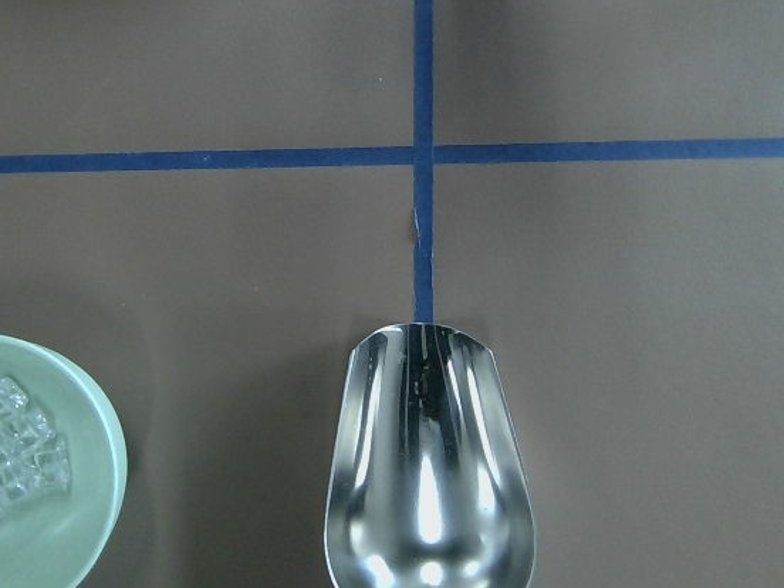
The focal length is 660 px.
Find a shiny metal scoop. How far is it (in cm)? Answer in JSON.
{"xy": [429, 533], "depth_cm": 31.2}
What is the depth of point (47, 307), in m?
0.366
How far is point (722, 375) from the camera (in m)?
0.332
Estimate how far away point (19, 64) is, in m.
0.371
